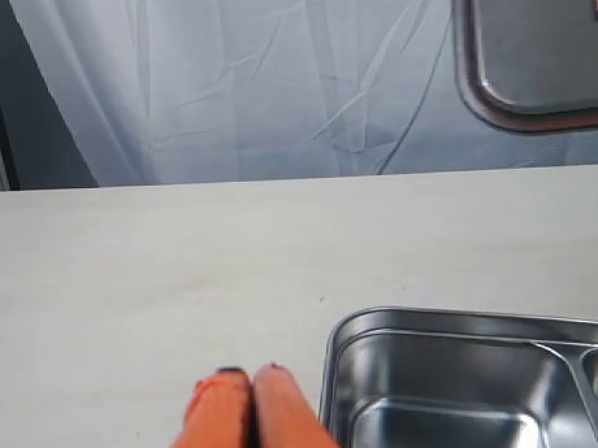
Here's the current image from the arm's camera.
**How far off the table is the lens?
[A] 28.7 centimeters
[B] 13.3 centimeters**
[A] 28.7 centimeters

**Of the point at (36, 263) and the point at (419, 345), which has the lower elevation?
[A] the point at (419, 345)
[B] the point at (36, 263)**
[B] the point at (36, 263)

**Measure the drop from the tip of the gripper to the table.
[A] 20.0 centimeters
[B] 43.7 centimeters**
[A] 20.0 centimeters

